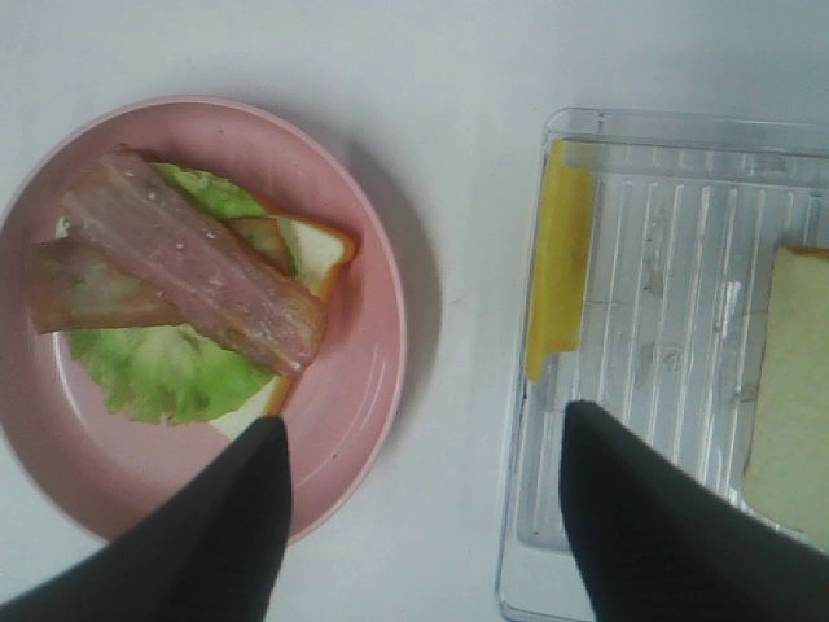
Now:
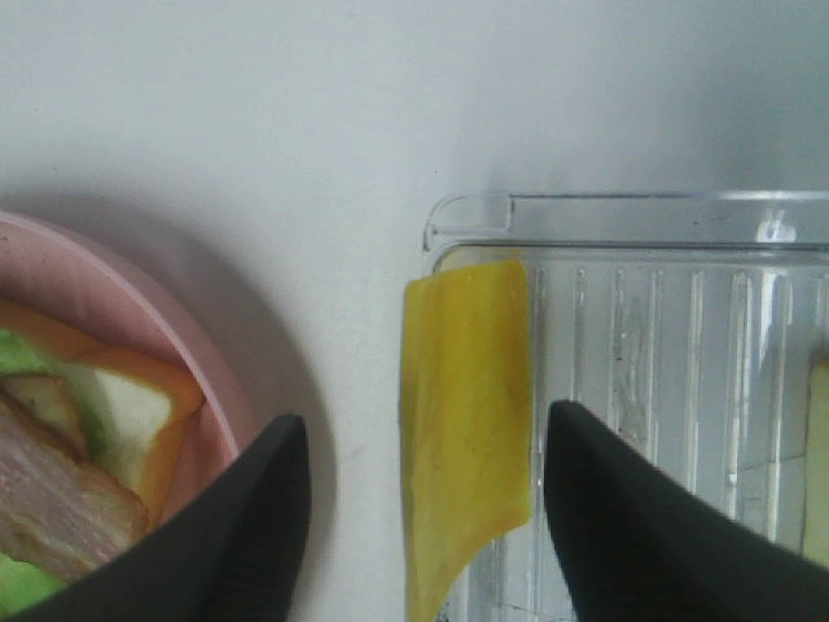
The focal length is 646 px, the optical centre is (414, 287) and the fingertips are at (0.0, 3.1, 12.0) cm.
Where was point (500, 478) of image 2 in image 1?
[562, 315]
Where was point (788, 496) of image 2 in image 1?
[753, 339]
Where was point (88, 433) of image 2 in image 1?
[288, 260]
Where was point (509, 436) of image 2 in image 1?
[570, 288]
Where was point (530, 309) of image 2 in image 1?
[592, 202]
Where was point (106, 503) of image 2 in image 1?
[298, 306]
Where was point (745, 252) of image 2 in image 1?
[739, 171]
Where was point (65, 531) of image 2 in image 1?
[263, 325]
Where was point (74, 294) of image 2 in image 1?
[266, 176]
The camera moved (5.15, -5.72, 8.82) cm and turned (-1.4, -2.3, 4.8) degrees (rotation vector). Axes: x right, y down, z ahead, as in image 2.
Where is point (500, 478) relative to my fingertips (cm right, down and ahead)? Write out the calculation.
Match in image 1: (562, 315)
Lens distortion: small
Corrected for the turn = (562, 315) rotated by (1.4, 2.3, -4.8) degrees = (591, 286)
Disparity in y = 286 - 478 = -192 px
Pixels from centre = 286 - 287 = -1 px
Depth = (focal length × move down - pixels from centre × move ahead) / disparity = (646 × (-5.72) - (-1) × 8.82) / (-192) = (-3695.12 - (-8.82)) / (-192) = -3686.3 / (-192) = 19.2 cm
Right of the camera = (x - centre x) × depth / focal length = (500 - 414) × 19.2 / 646 = 2.6 cm
Down from the camera = (y - centre y) × depth / focal length = (478 - 287) × 19.2 / 646 = 5.7 cm
Offset = (right, down, depth) - fingertips = (2.6, 5.7, 19.2) - (0.0, 3.1, 12.0) = (2.6, 2.6, 7.2) cm
Would the fingertips close on that exact spot? no
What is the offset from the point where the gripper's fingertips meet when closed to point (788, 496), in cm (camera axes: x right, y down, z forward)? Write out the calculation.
Match in image 1: (753, 339)
Lens distortion: small
Corrected for the turn = (753, 339) rotated by (1.4, 2.3, -4.8) degrees = (789, 294)
Disparity in y = 294 - 496 = -202 px
Pixels from centre = 294 - 287 = 7 px
Depth = (focal length × move down - pixels from centre × move ahead) / disparity = (646 × (-5.72) - 7 × 8.82) / (-202) = (-3695.12 - 61.74) / (-202) = -3756.86 / (-202) = 18.6 cm
Right of the camera ≈ 10.6 cm
Down from the camera ≈ 6.0 cm
Offset = (right, down, depth) - fingertips = (10.6, 6.0, 18.6) - (0.0, 3.1, 12.0) = (10.6, 2.9, 6.6) cm
Would the fingertips close on that exact spot? no
